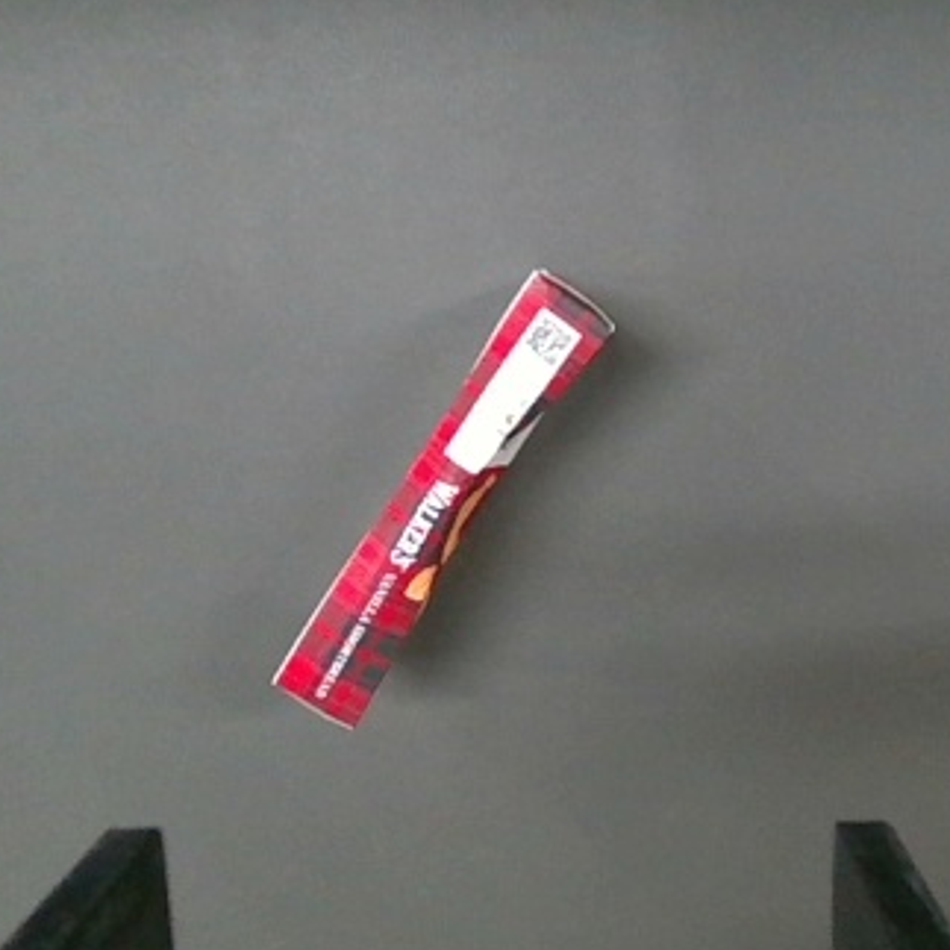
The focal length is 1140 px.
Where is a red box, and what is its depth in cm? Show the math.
Location: (448, 501)
Endpoints: (308, 705), (578, 291)
Size in the image = √((578 - 308)² + (705 - 291)²) = 494 px
True size ≈ 21.7 cm
Distance = focal length × true size / size in the image = 1140 × 21.7 / 494 = 50.1 cm
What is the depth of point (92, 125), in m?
0.537
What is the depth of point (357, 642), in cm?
50.4
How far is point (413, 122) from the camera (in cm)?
53.7
